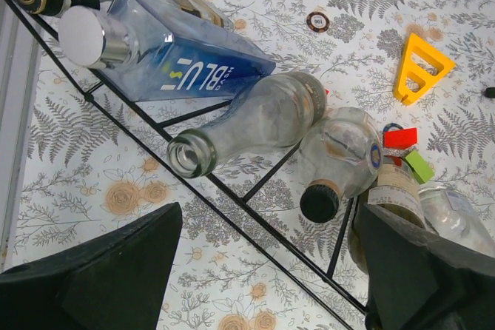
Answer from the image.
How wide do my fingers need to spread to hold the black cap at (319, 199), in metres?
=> 0.027 m
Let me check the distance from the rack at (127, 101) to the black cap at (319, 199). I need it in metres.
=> 0.158 m
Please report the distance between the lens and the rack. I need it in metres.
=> 0.233 m
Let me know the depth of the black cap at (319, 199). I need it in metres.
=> 0.233 m
